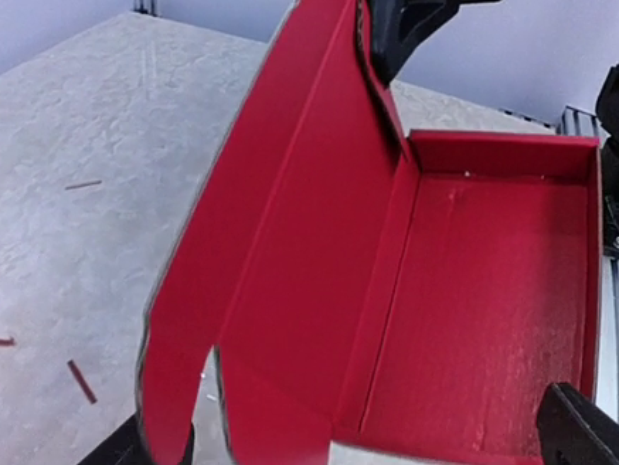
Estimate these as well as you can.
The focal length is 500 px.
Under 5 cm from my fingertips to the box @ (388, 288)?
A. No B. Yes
A.
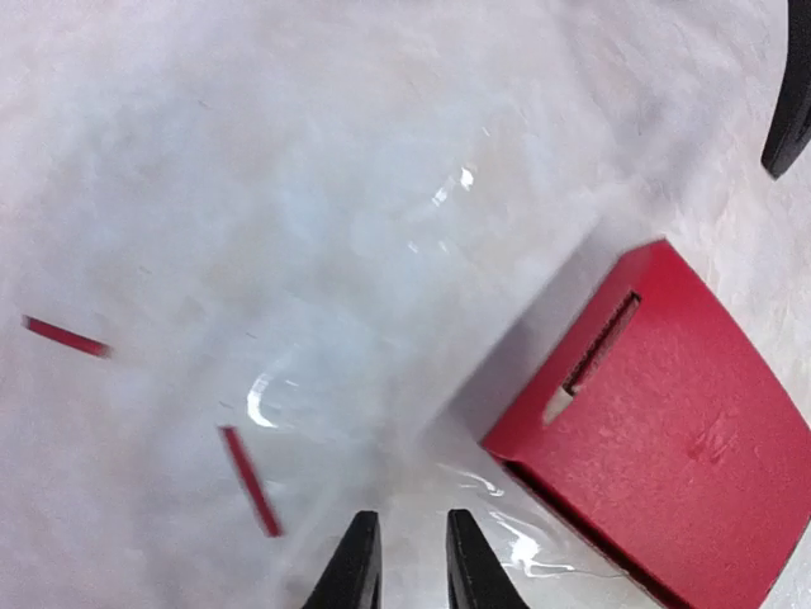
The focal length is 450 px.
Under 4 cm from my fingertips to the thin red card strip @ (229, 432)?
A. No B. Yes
A.
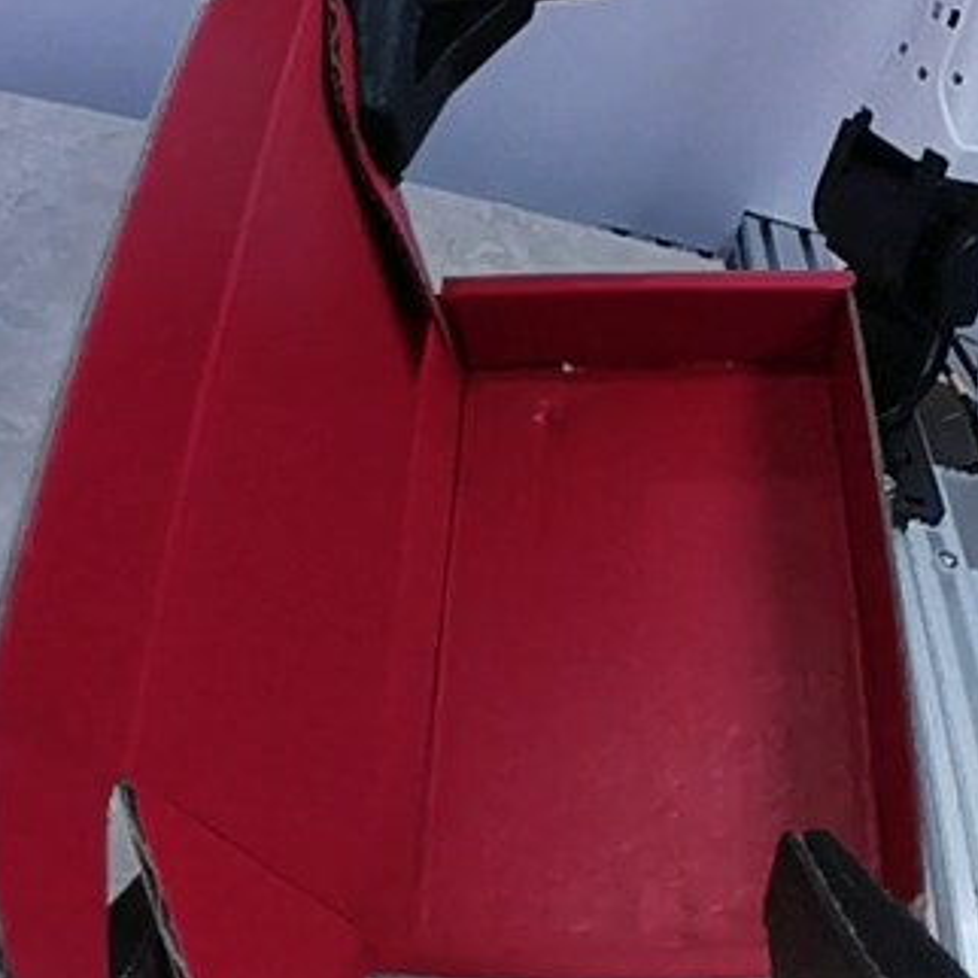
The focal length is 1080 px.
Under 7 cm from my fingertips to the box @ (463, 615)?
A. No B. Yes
A.
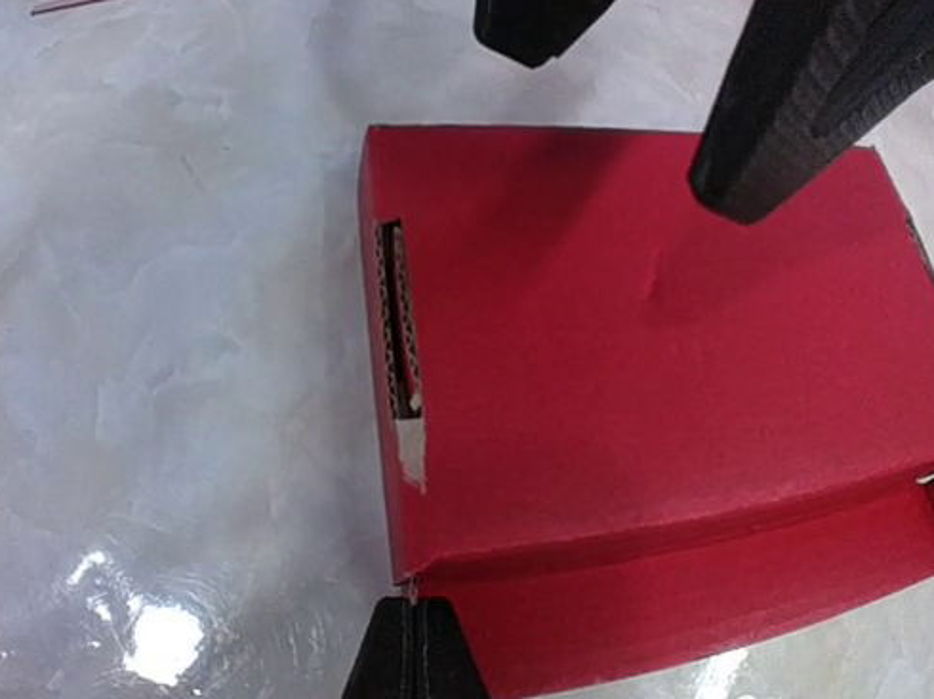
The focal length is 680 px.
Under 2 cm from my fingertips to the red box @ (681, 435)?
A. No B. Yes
A.
